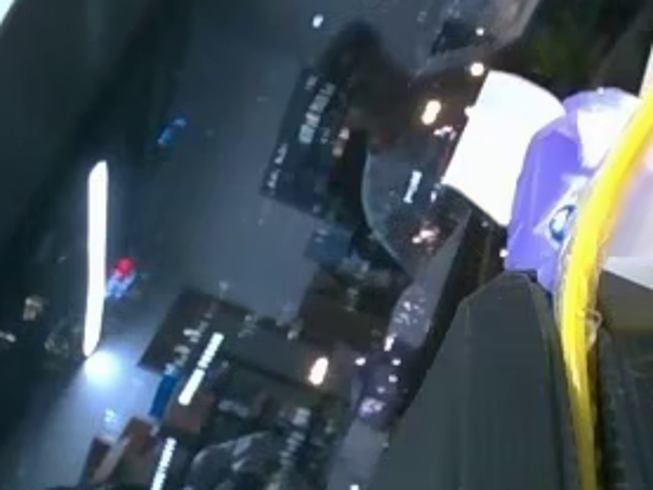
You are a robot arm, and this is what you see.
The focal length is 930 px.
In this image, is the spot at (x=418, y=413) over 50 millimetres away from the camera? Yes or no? yes
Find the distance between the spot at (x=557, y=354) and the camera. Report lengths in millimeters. The range from the camera to the spot at (x=557, y=354) is 74 millimetres.
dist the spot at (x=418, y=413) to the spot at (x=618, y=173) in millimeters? The spot at (x=418, y=413) and the spot at (x=618, y=173) are 29 millimetres apart.
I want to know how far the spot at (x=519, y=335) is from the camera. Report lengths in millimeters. The image puts the spot at (x=519, y=335) at a depth of 75 millimetres.
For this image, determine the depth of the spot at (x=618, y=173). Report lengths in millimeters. The spot at (x=618, y=173) sits 82 millimetres from the camera.
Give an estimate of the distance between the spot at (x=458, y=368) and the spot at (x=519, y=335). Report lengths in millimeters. The spot at (x=519, y=335) lies at a distance from the spot at (x=458, y=368) of about 6 millimetres.
